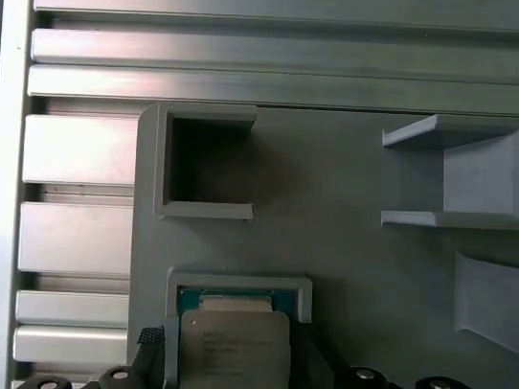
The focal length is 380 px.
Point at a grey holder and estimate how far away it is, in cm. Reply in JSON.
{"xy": [475, 168], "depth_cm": 14.5}
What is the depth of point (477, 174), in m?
0.144
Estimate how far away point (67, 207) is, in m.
0.170
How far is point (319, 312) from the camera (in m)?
0.162
